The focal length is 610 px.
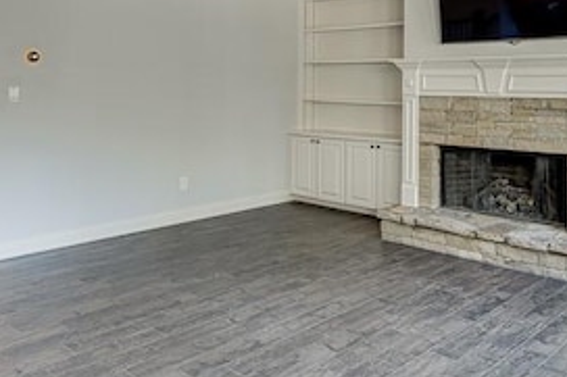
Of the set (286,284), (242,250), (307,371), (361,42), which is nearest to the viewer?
(307,371)

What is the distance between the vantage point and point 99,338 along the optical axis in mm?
3431

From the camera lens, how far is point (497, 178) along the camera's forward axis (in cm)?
548

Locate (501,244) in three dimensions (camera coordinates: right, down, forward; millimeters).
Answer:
(1641, 393, 4793)

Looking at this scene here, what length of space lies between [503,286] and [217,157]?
3.01 metres

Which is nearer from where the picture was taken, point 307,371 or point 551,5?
point 307,371

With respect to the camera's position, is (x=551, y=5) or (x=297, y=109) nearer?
(x=551, y=5)

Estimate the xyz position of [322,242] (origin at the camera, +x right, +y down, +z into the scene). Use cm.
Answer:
(33, 43, 539)

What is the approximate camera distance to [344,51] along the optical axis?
6.72 meters

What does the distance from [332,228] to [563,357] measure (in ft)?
9.15

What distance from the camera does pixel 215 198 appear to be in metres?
6.28

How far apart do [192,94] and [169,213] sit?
45.7 inches

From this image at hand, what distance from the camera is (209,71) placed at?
600cm

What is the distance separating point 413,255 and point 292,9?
3210mm

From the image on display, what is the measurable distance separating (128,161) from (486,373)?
3501 mm

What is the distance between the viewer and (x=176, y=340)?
3.42 meters

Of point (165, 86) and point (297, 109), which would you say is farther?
point (297, 109)

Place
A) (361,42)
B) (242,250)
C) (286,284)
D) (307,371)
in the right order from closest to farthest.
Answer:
1. (307,371)
2. (286,284)
3. (242,250)
4. (361,42)

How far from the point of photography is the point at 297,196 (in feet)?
23.1

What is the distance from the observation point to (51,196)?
16.4 ft

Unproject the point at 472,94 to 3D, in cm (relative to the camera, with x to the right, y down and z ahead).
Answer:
(161, -82, 520)

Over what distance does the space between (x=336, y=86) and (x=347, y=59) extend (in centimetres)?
40

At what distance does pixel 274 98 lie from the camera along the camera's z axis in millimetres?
6733
